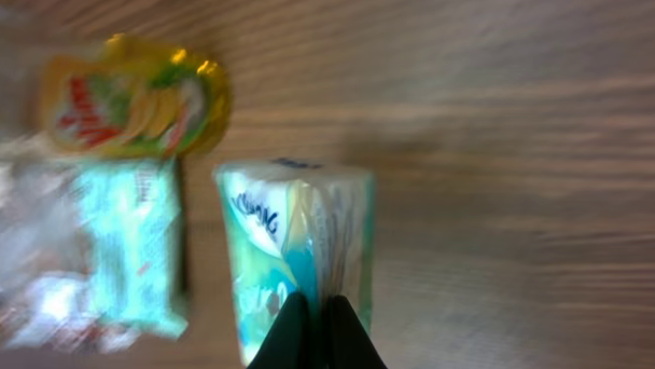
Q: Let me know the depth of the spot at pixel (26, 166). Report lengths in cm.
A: Estimated at 25.9 cm.
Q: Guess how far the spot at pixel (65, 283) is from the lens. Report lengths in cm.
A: Roughly 27.6 cm from the viewpoint.
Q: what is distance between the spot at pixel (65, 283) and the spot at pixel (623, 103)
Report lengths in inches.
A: About 15.1 in apart.
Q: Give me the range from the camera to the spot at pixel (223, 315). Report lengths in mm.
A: Somewhere near 258 mm.
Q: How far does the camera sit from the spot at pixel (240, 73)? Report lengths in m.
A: Approximately 0.221 m.
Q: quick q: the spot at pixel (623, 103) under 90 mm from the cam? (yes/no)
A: no
